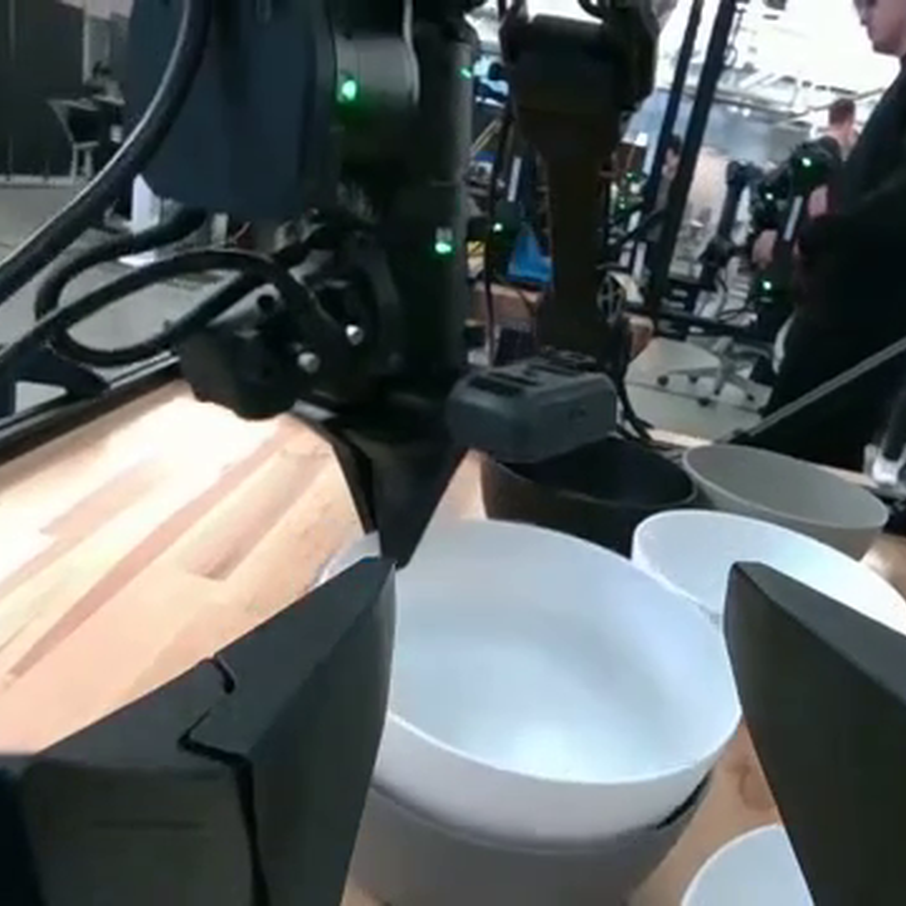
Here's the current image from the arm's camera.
TCP approach offset of the white bowl located at (693,542) - 38 cm
the white bowl located at (693,542) side relative to gripper (left/right) - Right
